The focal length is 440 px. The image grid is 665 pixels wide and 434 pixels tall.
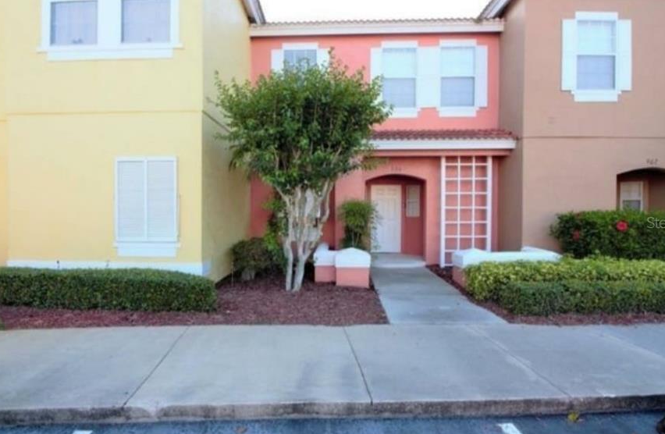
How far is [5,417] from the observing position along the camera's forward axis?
11.6 feet

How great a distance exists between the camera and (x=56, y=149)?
7732mm

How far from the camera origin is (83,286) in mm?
6562

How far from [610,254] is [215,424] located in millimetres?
9292

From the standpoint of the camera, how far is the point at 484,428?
144 inches

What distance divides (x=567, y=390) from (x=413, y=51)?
10.0 m

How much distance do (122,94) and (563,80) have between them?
9.67m

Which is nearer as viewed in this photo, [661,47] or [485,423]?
[485,423]

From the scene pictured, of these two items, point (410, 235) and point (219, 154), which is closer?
point (219, 154)

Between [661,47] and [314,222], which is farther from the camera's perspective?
[661,47]

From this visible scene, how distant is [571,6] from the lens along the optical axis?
10502 millimetres

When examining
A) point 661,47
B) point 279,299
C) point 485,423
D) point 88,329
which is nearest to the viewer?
point 485,423

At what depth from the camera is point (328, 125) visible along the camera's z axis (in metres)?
7.55

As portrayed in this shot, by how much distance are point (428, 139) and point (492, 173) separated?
225 cm

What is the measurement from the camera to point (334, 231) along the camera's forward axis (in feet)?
38.5

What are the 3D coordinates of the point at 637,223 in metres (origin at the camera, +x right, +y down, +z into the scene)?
(6.59, 0.15, 9.68)

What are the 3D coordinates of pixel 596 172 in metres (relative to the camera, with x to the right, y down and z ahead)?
(6.31, -1.05, 10.68)

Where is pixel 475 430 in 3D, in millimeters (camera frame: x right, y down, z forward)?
(1180, 1763, 3621)

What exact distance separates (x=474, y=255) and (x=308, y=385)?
5.72 metres

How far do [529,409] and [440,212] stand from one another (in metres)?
8.09

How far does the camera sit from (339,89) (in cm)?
725

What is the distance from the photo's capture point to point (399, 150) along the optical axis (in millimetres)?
11099

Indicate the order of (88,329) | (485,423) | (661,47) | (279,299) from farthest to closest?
(661,47)
(279,299)
(88,329)
(485,423)
